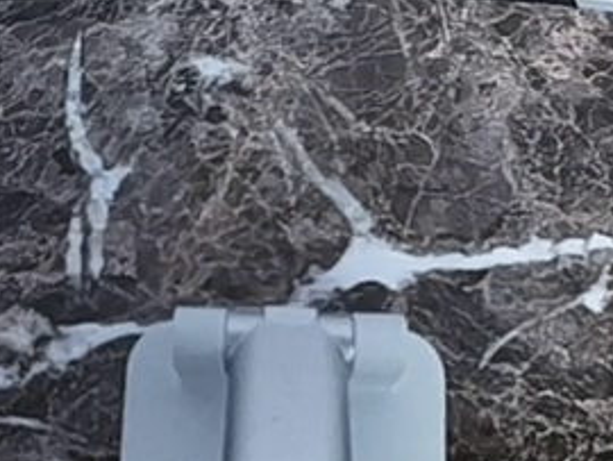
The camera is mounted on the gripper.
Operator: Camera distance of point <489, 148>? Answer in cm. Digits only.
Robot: 20.3
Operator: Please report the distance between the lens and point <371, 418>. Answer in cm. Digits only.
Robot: 16.1
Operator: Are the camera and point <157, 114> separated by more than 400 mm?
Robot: no
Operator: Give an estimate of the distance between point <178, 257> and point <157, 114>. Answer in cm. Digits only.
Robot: 4.0
